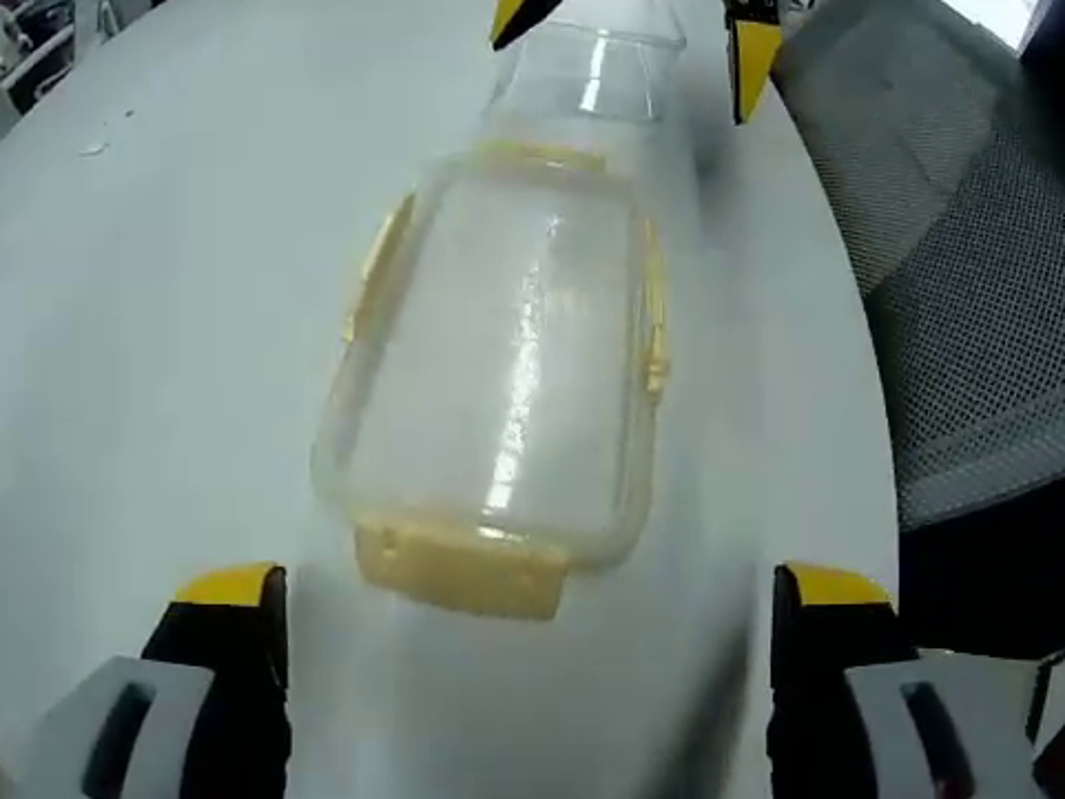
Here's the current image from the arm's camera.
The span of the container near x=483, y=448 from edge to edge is 11.9 cm.
